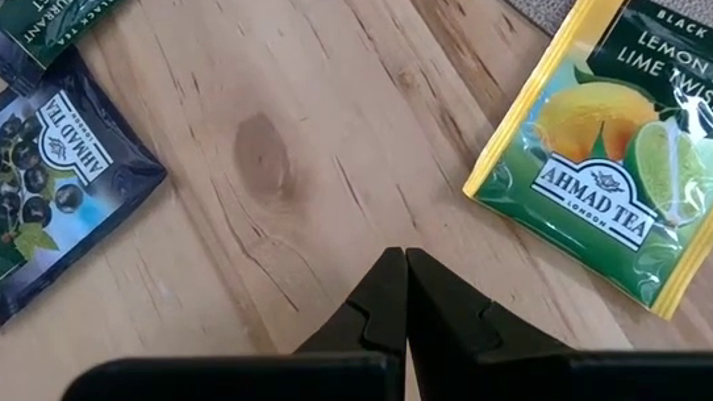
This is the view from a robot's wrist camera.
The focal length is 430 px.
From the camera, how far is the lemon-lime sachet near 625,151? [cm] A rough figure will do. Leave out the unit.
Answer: 11
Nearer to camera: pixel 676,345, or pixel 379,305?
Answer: pixel 379,305
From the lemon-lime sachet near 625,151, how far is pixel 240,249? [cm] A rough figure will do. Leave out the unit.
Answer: 11
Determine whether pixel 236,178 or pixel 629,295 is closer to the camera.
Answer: pixel 629,295
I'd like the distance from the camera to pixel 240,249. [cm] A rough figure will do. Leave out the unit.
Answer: 13
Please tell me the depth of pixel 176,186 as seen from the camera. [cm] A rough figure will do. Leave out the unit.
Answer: 13
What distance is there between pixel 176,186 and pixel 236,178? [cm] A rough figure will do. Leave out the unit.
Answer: 2
